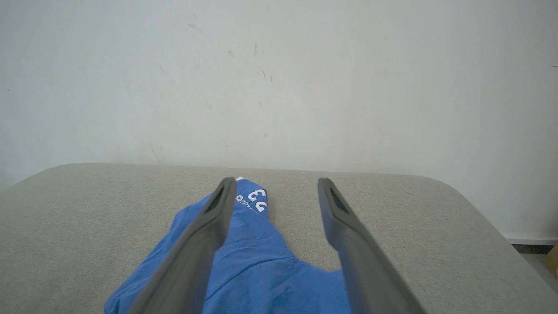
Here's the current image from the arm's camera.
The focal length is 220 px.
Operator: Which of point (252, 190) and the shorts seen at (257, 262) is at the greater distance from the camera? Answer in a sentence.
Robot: Point (252, 190) lies farther out.
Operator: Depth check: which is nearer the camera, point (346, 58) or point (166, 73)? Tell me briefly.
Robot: point (346, 58)
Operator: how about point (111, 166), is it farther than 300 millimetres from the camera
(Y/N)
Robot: Y
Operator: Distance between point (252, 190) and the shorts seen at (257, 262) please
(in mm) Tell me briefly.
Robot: Around 146 millimetres.
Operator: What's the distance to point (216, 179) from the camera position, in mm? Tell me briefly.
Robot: Estimated at 471 millimetres.
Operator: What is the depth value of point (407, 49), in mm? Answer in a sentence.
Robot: That's 457 millimetres.
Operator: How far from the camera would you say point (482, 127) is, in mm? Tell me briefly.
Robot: 503 millimetres or so.
